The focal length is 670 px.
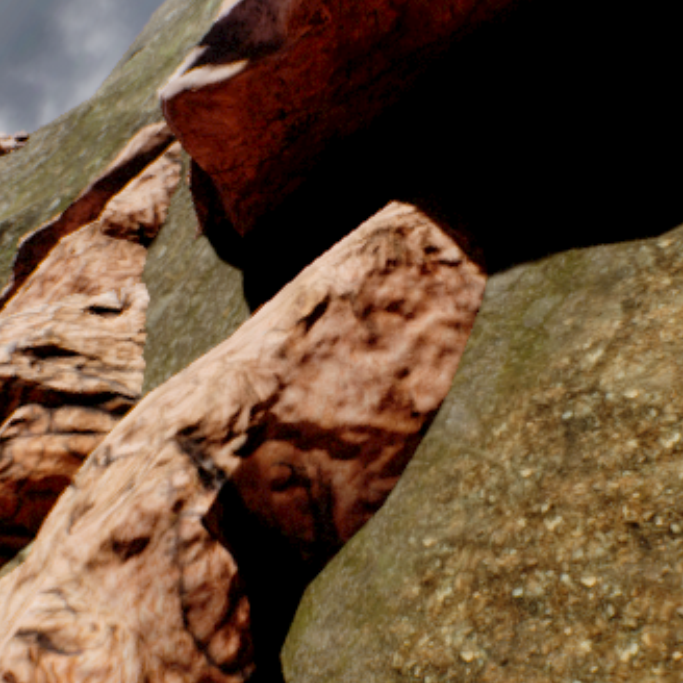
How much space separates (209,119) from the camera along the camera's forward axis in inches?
833

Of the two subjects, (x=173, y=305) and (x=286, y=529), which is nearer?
(x=286, y=529)

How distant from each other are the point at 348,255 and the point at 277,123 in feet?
27.6

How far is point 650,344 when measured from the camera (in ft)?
35.2

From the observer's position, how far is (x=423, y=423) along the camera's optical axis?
13378 mm

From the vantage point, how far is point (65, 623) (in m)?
12.1

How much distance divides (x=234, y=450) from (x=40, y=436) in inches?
444

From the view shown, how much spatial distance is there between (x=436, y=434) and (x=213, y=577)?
4.92 metres

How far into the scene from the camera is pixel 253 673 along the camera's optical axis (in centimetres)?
1159

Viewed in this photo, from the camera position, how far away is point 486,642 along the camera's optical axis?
9.91 meters

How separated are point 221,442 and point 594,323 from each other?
7.63 meters

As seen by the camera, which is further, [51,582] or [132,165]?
[132,165]

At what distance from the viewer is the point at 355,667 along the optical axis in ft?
36.5

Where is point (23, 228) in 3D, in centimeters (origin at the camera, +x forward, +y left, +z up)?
(5076, 2382, 857)

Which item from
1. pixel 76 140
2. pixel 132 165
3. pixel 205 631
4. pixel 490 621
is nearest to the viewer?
pixel 490 621

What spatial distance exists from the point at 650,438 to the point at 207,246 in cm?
2100

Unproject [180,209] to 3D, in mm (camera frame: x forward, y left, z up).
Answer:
(32557, 7812, 6450)

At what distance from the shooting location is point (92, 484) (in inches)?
611

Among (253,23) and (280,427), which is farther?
(253,23)

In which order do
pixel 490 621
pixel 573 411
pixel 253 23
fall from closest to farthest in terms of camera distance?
pixel 490 621
pixel 573 411
pixel 253 23

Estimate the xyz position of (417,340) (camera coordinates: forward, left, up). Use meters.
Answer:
(14.06, -1.62, 0.03)

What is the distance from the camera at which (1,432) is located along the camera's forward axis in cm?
2201

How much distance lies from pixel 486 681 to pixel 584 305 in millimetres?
6584
